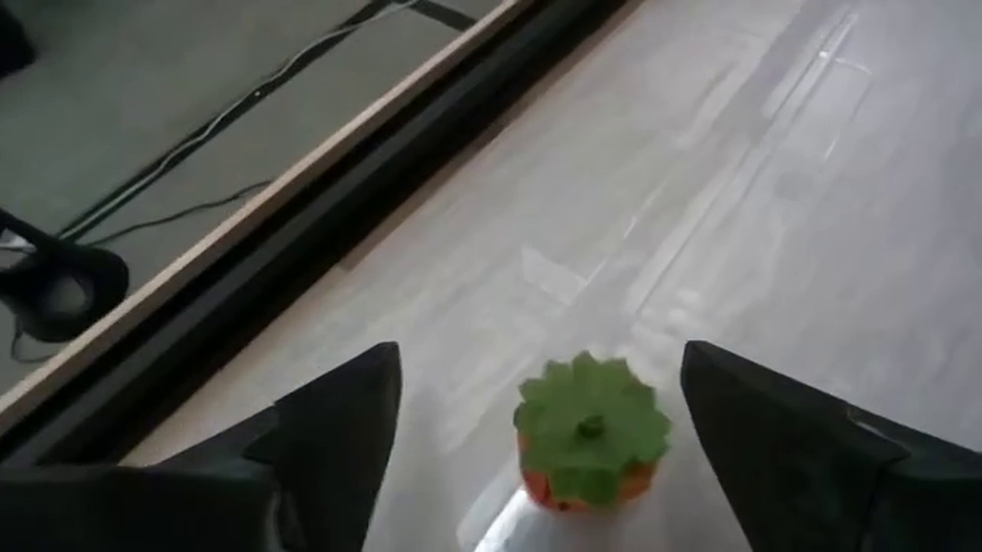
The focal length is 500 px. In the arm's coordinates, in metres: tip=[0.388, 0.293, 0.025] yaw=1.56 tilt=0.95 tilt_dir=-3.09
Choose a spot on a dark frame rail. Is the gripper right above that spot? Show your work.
Dark frame rail: pixel (307, 262)
Going straight down, the gripper lands at: (541, 367)
Offset right in the image ~ -0.068 m
Offset up in the image ~ 0.044 m
Image right, in the arm's axes = (cos(yaw), sin(yaw)) = (cos(1.56), sin(1.56)) = (0.011, 1.000)
Image up, in the arm's axes = (-sin(yaw), cos(yaw)) = (-1.000, 0.011)
Move = offset right * image right + offset up * image up = -0.068 * (0.011, 1.000) + 0.044 * (-1.000, 0.011) = (-0.045, -0.068) m
New position = tip + move = (0.388, 0.293) + (-0.045, -0.068) = (0.343, 0.225) m
Length of the move = sqrt((-0.045)**2 + (-0.068)**2) = 0.082 m
Lined up (within 0.02 m)? 0.082 >= 0.02, so no
